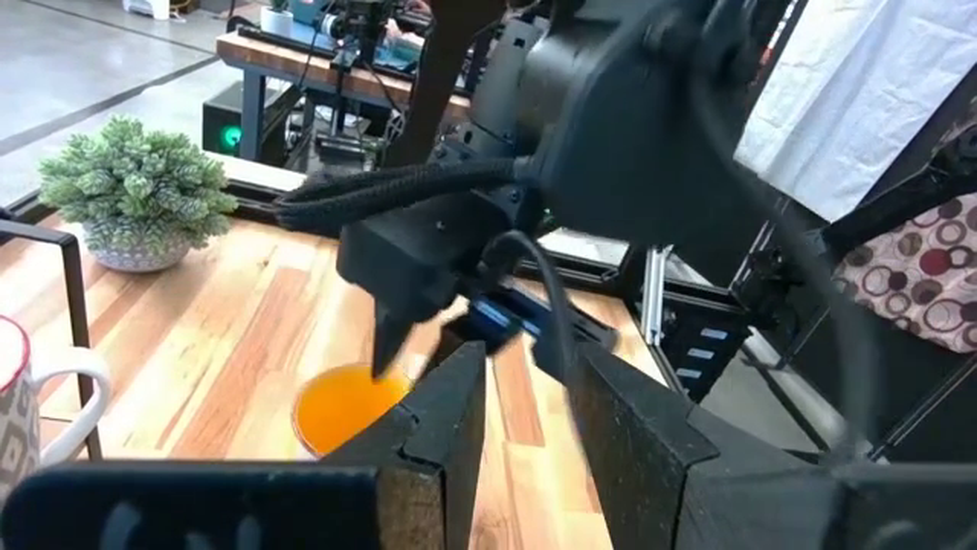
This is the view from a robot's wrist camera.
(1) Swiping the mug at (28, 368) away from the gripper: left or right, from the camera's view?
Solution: Left
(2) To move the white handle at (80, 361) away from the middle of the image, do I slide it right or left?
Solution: Left
